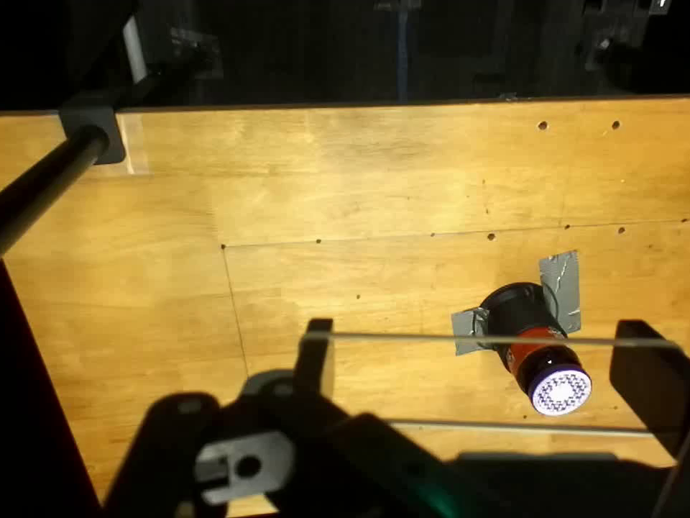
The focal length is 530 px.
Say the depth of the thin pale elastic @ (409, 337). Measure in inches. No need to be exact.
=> It's 25 inches away.
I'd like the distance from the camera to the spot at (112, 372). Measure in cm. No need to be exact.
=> Maybe 66 centimeters.
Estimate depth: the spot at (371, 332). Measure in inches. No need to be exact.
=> The camera is 26 inches from the spot at (371, 332).
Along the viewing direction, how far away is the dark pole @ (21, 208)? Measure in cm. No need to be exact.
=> Estimated at 35 centimeters.
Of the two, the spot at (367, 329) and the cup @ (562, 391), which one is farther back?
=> Looks like the spot at (367, 329).
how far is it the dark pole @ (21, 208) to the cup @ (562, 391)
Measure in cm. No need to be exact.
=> They're about 50 centimeters apart.
